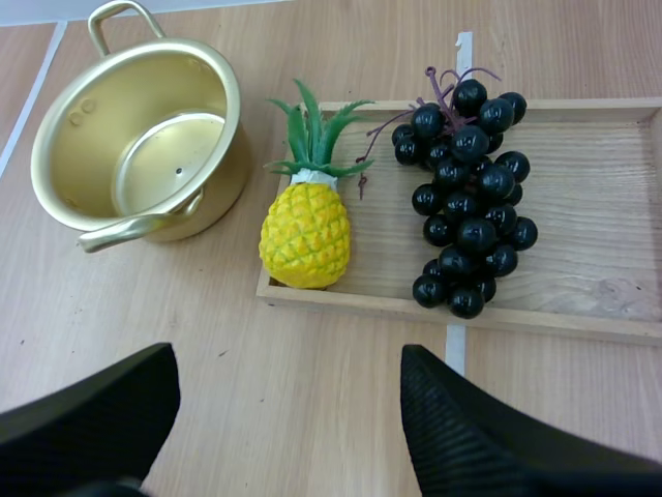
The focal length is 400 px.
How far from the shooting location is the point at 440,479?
0.083 metres

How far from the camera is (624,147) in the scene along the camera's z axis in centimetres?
27.0

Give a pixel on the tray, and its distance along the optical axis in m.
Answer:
[590, 268], 0.249 m

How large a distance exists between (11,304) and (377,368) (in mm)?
316

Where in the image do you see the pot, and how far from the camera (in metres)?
(136, 144), 0.365 metres

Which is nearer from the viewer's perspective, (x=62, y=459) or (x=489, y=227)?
(x=62, y=459)

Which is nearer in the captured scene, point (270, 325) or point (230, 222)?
point (270, 325)

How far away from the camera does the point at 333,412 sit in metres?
0.259

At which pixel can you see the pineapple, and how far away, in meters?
(305, 232), 0.234 meters

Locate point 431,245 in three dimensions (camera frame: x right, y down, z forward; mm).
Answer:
(67, -4, 275)

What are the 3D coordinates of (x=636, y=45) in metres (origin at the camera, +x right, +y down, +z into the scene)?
(0.231, -0.158, 0.303)

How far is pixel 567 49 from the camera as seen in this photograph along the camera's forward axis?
31.5 cm

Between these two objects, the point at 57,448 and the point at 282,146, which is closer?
the point at 57,448

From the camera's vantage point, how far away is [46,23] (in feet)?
1.538

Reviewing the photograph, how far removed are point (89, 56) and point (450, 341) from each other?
0.471 metres

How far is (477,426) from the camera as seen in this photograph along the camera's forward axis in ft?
0.224

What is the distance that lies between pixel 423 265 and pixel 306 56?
0.756ft

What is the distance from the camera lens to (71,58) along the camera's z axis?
1.441ft

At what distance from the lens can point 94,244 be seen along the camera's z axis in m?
0.230

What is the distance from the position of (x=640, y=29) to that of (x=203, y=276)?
15.29 inches
